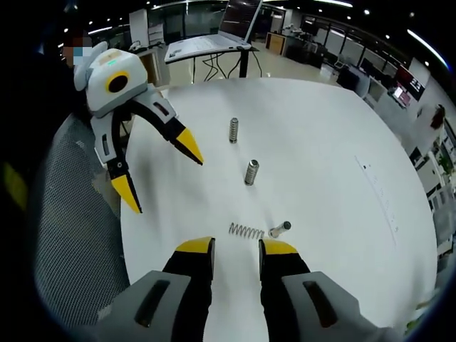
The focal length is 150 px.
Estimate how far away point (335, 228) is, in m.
0.220
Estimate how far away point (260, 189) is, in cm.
25.7
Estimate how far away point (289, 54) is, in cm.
321.8
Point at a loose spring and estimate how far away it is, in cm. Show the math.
Pixel: (246, 229)
Edge pixels: (229, 227), (264, 237)
Apparent span = sqrt((264 - 229)^2 + (237 - 227)^2) = 36 px
True span: about 5.5 cm
Depth = focal length * true span / apparent span = 150 * 5.5 / 36 = 22.9 cm
